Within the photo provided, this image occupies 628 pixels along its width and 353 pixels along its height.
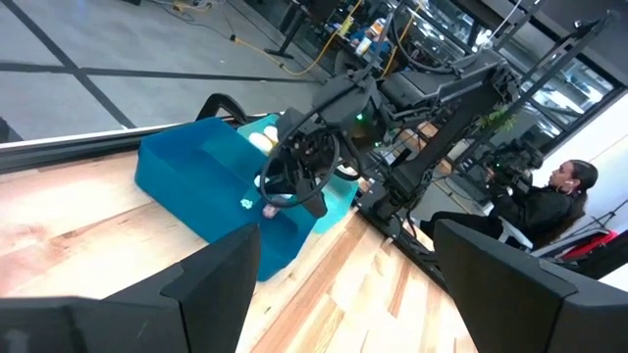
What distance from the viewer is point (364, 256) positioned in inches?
25.68

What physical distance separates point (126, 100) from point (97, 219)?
1.886m

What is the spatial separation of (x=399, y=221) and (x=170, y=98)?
6.610 ft

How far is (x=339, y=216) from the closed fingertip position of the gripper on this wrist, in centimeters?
55.4

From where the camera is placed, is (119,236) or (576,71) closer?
(119,236)

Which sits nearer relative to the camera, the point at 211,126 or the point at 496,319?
the point at 496,319

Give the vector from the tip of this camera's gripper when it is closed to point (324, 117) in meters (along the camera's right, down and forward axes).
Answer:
(-0.001, -0.095, 0.277)

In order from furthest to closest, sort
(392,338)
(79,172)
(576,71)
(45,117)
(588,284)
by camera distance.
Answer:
(576,71), (45,117), (392,338), (79,172), (588,284)

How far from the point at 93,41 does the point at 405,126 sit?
2.559 metres

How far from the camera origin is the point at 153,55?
252.0cm

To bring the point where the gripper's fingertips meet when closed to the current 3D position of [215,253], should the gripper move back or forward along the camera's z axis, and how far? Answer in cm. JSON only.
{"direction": "back", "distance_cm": 3.0}

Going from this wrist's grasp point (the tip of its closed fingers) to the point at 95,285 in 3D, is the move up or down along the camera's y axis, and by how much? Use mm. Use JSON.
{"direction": "down", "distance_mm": 88}

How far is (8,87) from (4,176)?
165.8 cm

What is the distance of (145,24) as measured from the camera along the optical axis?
2.843 meters

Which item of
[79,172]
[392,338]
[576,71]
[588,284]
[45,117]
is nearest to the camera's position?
[588,284]

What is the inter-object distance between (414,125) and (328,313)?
0.304 metres

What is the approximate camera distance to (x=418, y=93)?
437 millimetres

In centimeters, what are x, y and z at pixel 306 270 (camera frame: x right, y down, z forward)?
(-1.7, 14.8, 51.9)

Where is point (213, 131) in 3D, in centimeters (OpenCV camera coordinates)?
(-18.5, -8.5, 56.7)

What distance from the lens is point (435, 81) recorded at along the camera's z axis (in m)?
0.460

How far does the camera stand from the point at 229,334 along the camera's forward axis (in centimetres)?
8.0

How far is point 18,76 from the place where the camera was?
5.135 ft

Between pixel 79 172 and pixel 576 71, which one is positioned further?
pixel 576 71

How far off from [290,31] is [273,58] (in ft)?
1.525

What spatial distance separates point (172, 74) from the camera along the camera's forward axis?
2491 millimetres

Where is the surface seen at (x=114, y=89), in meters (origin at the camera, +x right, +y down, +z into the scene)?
(-1.243, -0.552, 1.930)

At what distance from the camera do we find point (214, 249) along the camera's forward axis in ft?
0.268
